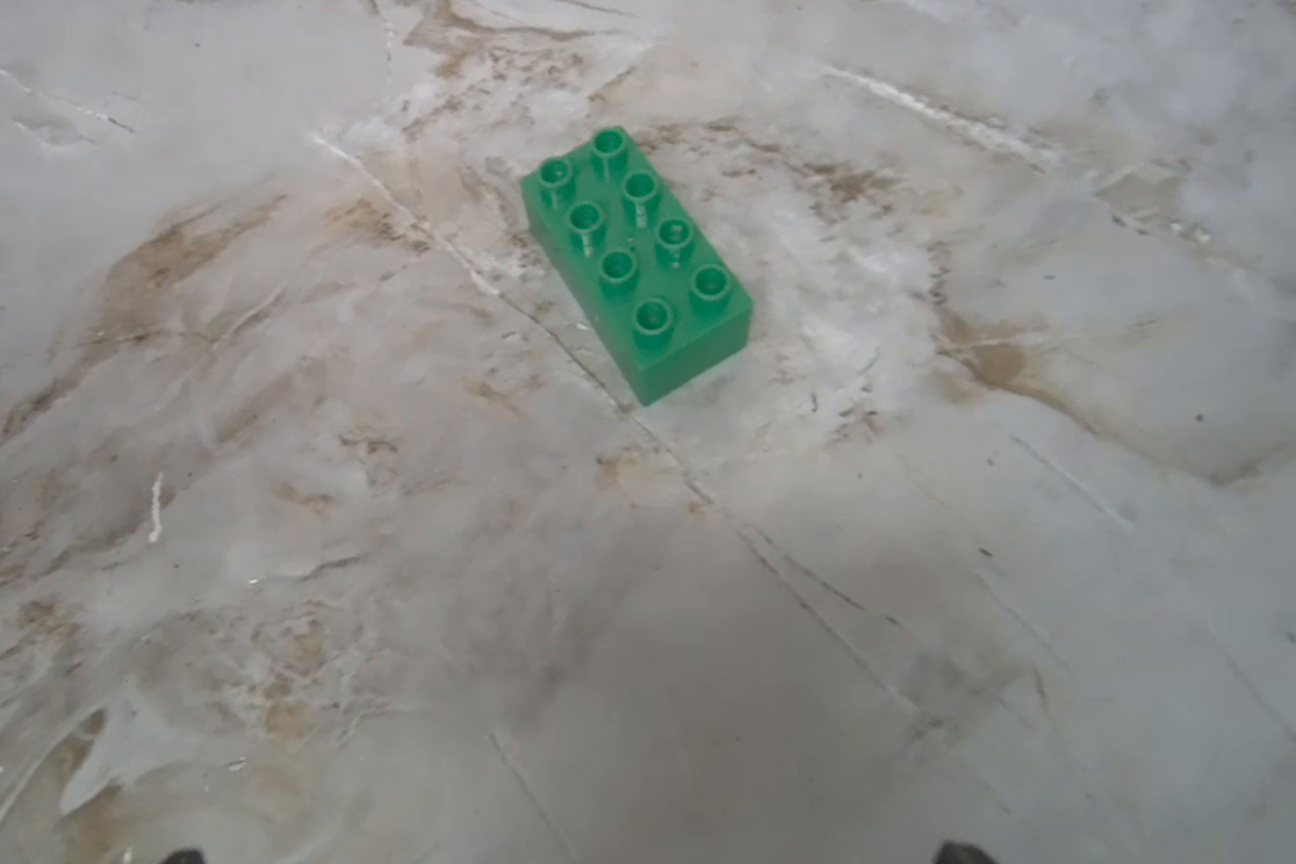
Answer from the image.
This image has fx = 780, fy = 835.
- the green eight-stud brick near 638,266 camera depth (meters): 0.19
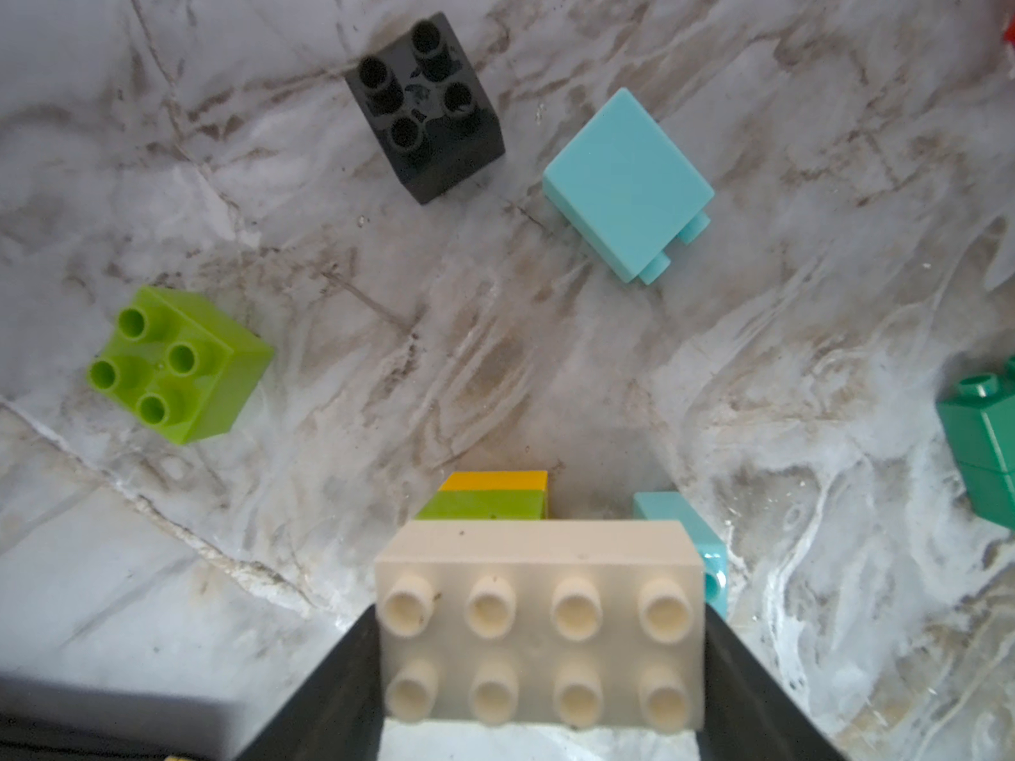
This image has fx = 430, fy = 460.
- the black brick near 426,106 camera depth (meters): 0.12
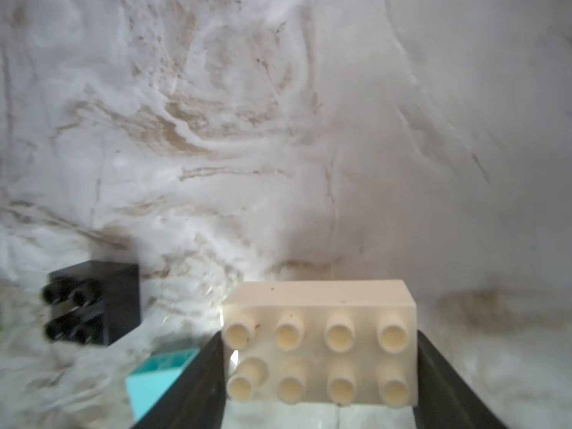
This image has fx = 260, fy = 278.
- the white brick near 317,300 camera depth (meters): 0.08
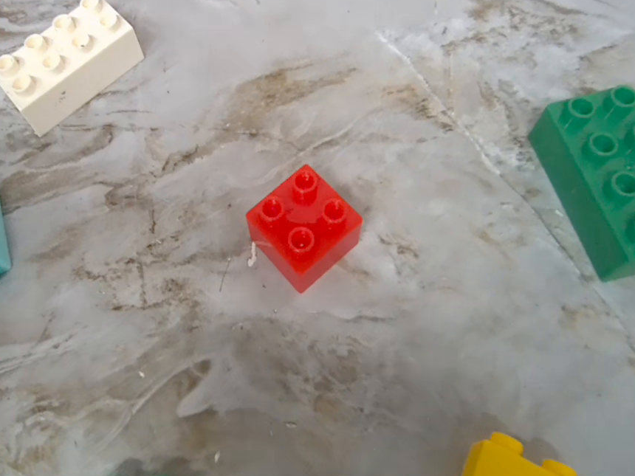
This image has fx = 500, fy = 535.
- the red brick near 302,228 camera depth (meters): 0.18
